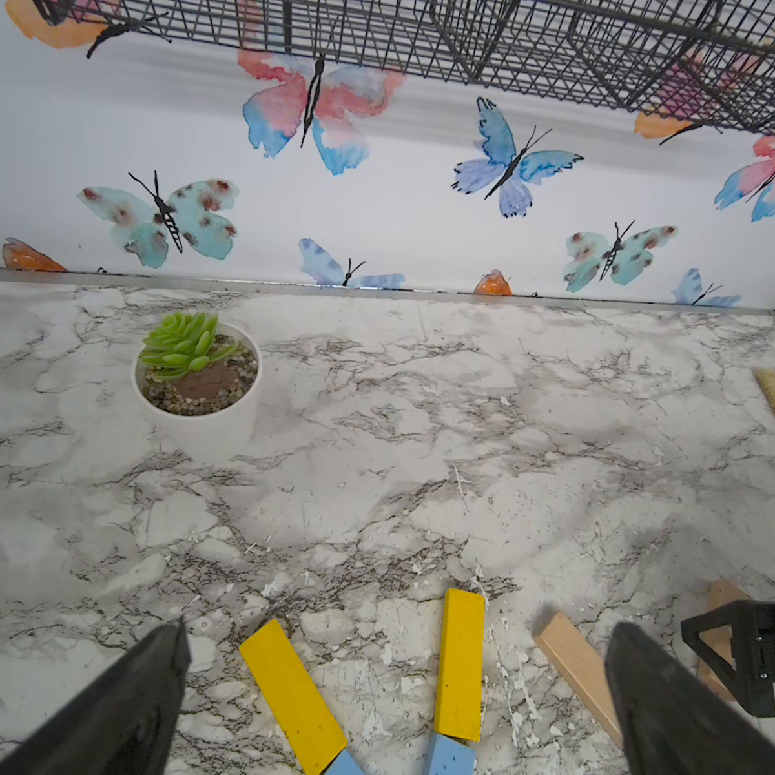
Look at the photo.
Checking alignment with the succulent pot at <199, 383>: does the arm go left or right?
left

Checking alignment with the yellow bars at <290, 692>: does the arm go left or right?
left

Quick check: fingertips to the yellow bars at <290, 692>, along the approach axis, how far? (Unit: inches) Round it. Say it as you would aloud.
four inches

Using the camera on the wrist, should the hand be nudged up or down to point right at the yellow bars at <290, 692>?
down

